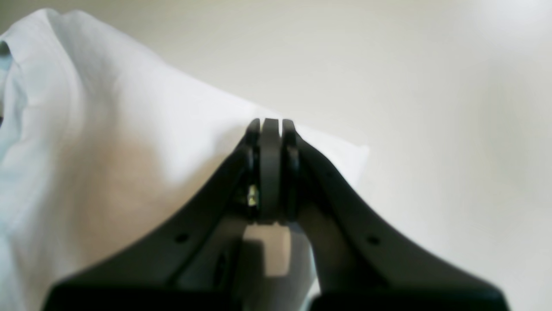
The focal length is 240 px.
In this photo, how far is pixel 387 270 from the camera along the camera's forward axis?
4.7cm

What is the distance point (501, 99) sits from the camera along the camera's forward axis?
0.576 feet

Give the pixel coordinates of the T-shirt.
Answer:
(107, 142)

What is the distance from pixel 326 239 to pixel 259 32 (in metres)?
0.177

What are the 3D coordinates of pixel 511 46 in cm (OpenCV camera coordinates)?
(19.4, -9.0, 19.2)

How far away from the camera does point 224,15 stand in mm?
197

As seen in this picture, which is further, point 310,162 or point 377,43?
point 377,43

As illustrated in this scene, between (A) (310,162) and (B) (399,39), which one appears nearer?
(A) (310,162)

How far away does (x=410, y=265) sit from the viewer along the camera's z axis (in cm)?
4.9

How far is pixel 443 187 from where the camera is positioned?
15.5 cm

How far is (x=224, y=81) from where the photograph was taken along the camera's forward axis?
17.7 centimetres

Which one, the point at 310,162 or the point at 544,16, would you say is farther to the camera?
the point at 544,16

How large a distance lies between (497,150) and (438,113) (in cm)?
4.6

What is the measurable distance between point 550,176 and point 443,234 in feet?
0.304

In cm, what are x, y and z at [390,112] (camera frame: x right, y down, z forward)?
(8.2, -3.1, 17.1)

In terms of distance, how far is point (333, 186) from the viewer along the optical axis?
0.076 meters

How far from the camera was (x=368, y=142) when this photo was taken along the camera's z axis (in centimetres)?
16.3

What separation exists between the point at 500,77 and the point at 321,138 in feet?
0.501
